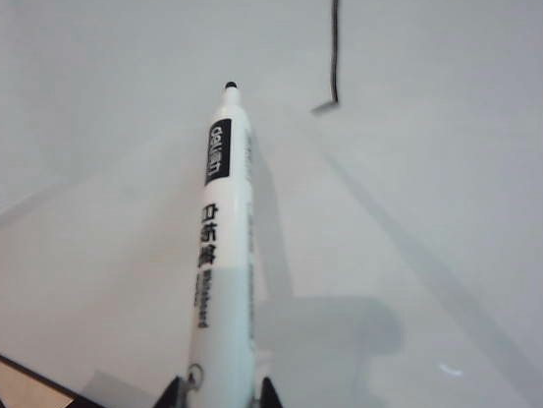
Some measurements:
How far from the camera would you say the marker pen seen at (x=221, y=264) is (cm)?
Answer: ~11.0 cm.
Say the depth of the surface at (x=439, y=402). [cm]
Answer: ~24.2 cm.
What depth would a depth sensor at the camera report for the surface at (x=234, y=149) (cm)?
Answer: ~13.8 cm.
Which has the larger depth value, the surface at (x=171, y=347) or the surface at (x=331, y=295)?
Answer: The surface at (x=171, y=347).
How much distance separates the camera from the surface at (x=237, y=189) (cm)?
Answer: ~12.8 cm.
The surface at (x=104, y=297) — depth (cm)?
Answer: ~36.7 cm.
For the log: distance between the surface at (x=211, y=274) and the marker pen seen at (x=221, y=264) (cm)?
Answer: ~0.4 cm.
